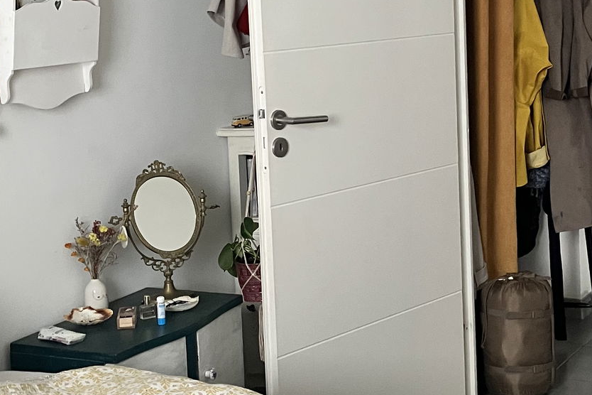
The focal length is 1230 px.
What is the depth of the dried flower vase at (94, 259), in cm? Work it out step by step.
Endpoints: (114, 216), (86, 308)
Actual size ≈ 24.8 cm
Size in pixels = √((114 − 86)² + (308 − 216)²) = 96 px
Depth = focal length × actual size / size in pixels = 1230 × 24.8 / 96 = 317.8 cm
